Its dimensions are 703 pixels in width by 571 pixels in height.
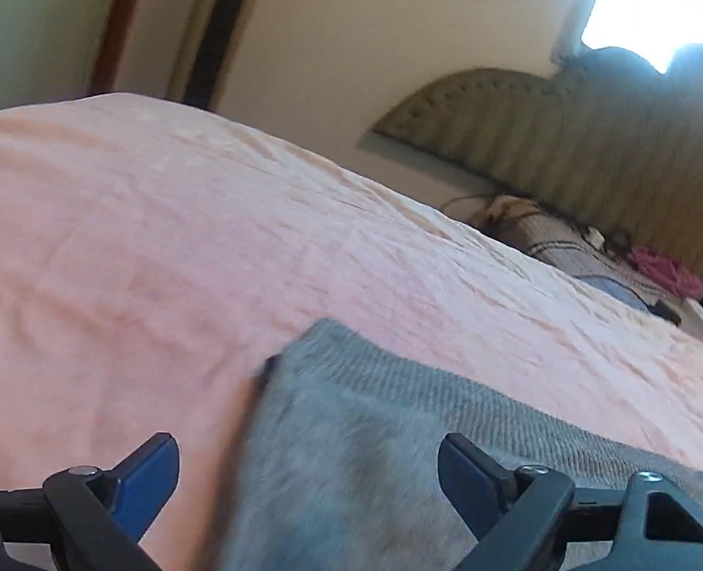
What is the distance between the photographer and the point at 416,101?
1.32 meters

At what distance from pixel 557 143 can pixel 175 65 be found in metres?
1.02

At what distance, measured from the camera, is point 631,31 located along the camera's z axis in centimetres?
127.3

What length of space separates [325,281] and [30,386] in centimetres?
23.4

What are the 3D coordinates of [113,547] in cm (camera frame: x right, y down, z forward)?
(-3.6, 4.0, 6.7)

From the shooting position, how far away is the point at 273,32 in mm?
1243

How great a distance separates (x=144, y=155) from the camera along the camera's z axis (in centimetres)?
46.3

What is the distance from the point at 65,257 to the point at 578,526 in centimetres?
28.8

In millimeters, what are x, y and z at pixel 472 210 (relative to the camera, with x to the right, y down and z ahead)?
(337, -209, 1429)

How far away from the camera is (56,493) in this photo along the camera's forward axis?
3.18 inches

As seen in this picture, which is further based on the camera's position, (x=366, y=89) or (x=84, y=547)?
(x=366, y=89)

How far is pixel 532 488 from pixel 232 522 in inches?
4.91

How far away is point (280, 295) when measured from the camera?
342 mm

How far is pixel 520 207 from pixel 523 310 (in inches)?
34.55

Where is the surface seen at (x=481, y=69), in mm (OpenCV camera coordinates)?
(351, -576, 1289)

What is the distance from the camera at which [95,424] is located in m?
0.19

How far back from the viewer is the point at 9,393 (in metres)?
0.18

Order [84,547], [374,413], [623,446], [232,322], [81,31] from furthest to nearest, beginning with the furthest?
[81,31]
[623,446]
[232,322]
[374,413]
[84,547]

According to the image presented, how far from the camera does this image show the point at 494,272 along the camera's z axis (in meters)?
0.58

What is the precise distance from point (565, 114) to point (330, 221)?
111.2cm

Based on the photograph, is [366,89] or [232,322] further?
[366,89]

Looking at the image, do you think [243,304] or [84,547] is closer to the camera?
[84,547]

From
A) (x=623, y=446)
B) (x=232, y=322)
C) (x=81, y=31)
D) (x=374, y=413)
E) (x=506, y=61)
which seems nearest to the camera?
(x=374, y=413)
